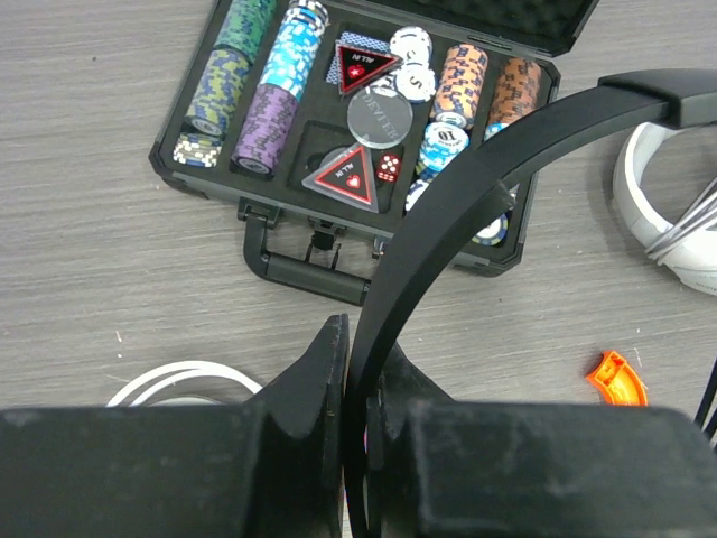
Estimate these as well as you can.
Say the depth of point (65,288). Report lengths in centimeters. ~44.5 cm
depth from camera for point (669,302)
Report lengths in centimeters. ~46.1 cm
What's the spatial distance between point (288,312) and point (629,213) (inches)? ~12.9 in
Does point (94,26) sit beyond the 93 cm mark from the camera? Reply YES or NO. NO
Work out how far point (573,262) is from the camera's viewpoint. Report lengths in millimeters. ~466 mm
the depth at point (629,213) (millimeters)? ~444 mm
